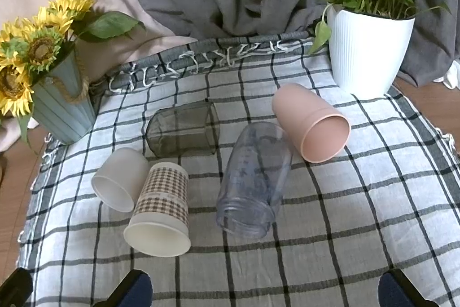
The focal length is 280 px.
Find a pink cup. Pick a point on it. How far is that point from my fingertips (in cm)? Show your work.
Where the fingertips would meet: at (266, 268), depth ≈ 12.9 cm
Pink cup: at (326, 140), depth ≈ 36.3 cm
Forward = object depth - fingertip depth = 36.3 - 12.9 = 23.4 cm
Right of the fingertips ≈ 8.3 cm
Down from the fingertips ≈ -10.7 cm
Distance = √(forward² + right² + down²) = √(23.4² + 8.3² + (-10.7)²) = 27.0 cm
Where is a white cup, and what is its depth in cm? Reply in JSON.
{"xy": [120, 180], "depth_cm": 29.8}
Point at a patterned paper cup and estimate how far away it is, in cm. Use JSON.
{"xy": [157, 231], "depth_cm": 26.4}
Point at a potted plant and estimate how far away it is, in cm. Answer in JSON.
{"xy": [371, 15], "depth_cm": 29.9}
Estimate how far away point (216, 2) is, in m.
0.428
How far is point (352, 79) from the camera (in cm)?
41.5
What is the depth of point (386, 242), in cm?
29.0
